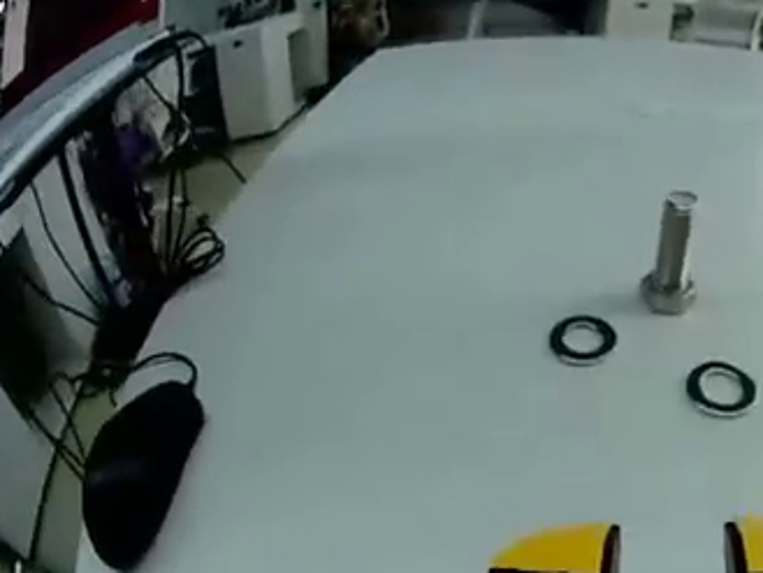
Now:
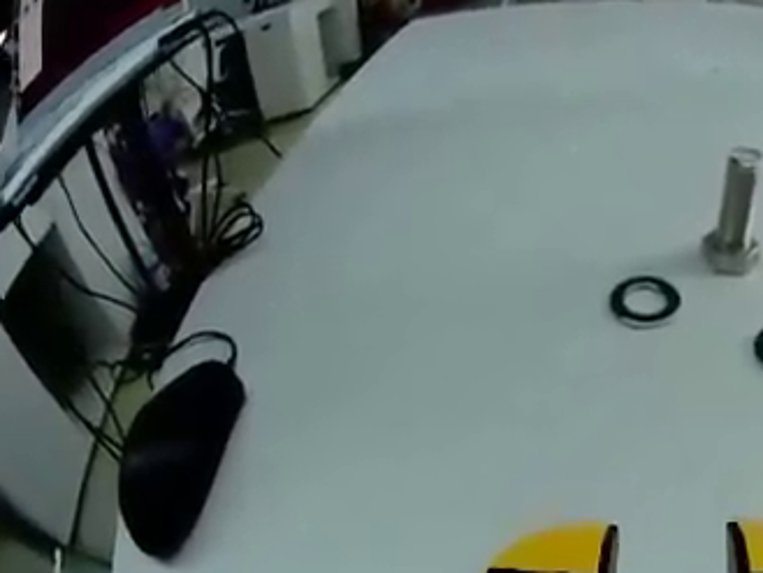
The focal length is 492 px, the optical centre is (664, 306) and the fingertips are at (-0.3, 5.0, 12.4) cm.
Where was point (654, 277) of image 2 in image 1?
[592, 316]
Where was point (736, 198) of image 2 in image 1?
[672, 241]
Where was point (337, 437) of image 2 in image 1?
[292, 461]
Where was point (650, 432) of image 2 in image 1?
[584, 465]
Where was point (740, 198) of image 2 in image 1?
[676, 241]
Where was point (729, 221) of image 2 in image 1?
[665, 263]
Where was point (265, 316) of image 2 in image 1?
[226, 340]
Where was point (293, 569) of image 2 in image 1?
out of view
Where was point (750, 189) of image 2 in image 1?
[685, 232]
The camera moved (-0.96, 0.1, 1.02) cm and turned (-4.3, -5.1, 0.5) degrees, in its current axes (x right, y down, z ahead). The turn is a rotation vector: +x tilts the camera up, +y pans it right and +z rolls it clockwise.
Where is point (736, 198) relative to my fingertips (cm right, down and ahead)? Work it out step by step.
Match in image 1: (672, 241)
Lens distortion: too large to triangulate
Estimated depth ≈ 24.8 cm
Right of the camera ≈ 3.7 cm
Down from the camera ≈ -5.6 cm
From the fingertips = (right, down, depth) - fingertips = (3.7, -5.6, 24.8) - (-0.3, 5.0, 12.4) = (4.0, -10.6, 12.4) cm
Between the fingers? no
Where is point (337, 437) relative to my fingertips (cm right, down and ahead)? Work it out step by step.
Match in image 1: (292, 461)
Lens distortion: too large to triangulate
Estimated depth ≈ 18.2 cm
Right of the camera ≈ -14.9 cm
Down from the camera ≈ 5.9 cm
From the fingertips = (right, down, depth) - fingertips = (-14.9, 5.9, 18.2) - (-0.3, 5.0, 12.4) = (-14.6, 0.9, 5.8) cm
Between the fingers? no
